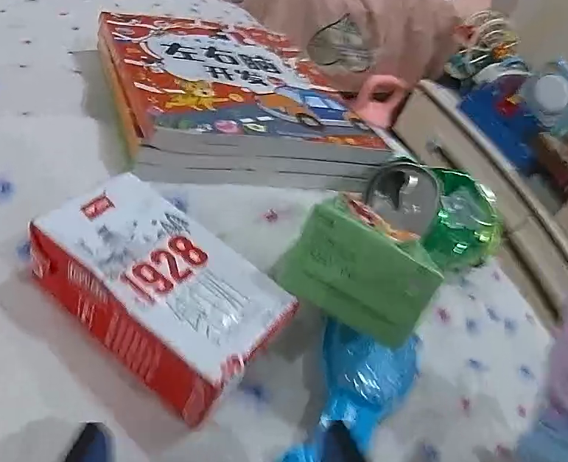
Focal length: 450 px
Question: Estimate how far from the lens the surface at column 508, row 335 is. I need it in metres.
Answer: 0.244

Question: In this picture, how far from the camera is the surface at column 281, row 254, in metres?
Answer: 0.217

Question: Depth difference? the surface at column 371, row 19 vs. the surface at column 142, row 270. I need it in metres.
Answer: 1.147

